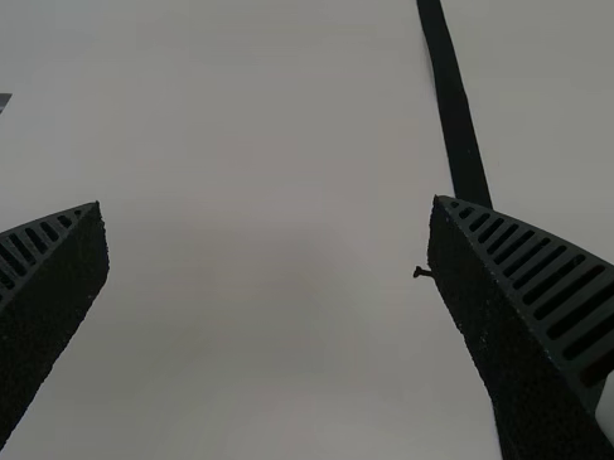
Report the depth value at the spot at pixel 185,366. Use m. Somewhere near 0.277 m.
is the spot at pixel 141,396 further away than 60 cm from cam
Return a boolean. False
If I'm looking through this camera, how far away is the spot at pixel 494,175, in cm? That's 36.0 cm.
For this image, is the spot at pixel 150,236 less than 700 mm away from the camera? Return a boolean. True
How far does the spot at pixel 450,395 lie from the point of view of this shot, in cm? It's roughly 26.9 cm from the lens.
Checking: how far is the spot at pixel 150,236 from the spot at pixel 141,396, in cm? I get 10.6 cm.
